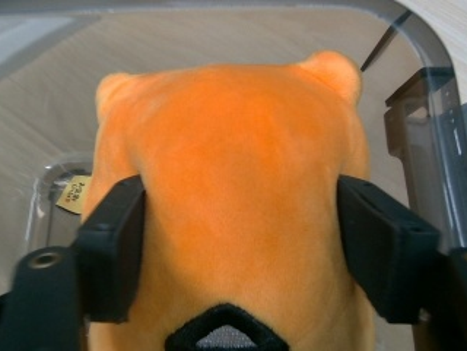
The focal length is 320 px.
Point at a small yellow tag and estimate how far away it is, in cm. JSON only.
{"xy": [70, 201], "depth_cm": 23.3}
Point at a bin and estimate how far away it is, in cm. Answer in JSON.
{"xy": [8, 62], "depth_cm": 26.6}
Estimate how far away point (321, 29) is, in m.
0.26
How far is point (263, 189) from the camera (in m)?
0.09
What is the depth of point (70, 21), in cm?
27.5
